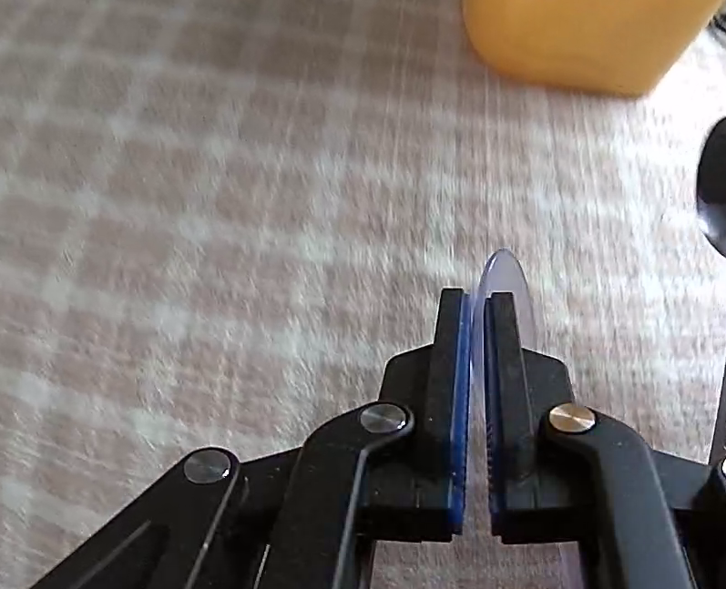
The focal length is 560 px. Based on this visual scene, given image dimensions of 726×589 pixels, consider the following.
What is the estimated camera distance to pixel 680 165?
0.260 meters

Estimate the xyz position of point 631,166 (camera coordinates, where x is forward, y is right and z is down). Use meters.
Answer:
(0.256, 0.136, -0.062)

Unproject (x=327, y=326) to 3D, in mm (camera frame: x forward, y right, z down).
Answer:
(206, -13, 12)

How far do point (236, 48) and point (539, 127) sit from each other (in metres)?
0.157

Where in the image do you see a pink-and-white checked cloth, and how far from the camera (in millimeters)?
(107,101), 232 millimeters

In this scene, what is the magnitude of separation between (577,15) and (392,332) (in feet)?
0.543

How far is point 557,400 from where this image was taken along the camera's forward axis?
0.087 meters

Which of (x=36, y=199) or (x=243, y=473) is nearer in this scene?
(x=243, y=473)

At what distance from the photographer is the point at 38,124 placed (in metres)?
0.222

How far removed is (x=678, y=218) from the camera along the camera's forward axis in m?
0.245

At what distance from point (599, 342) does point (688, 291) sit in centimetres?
5.8

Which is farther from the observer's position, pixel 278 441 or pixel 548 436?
pixel 278 441

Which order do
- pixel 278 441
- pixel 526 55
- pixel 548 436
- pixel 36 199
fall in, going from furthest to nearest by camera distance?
pixel 526 55 → pixel 36 199 → pixel 278 441 → pixel 548 436

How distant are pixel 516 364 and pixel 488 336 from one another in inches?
0.54

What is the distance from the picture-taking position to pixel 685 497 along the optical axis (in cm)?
6.4

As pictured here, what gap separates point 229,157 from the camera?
0.229 meters

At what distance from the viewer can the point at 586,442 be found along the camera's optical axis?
0.245 ft

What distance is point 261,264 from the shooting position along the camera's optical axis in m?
0.212

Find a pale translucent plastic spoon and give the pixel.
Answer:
(505, 276)
